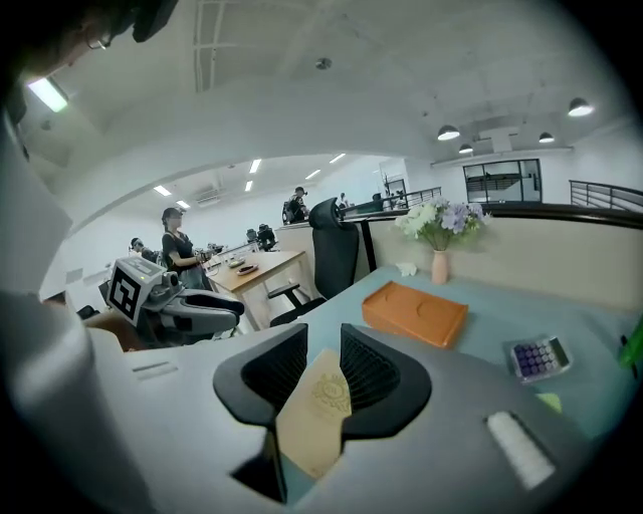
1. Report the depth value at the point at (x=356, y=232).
I'd estimate 26.6 in.
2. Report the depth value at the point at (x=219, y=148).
I'd estimate 62.7 in.
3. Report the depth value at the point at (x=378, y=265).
I'd estimate 31.6 in.
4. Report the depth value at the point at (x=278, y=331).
I'd estimate 3.4 in.
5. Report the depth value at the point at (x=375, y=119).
I'd estimate 108.7 in.
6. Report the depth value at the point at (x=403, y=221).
I'd estimate 20.1 in.
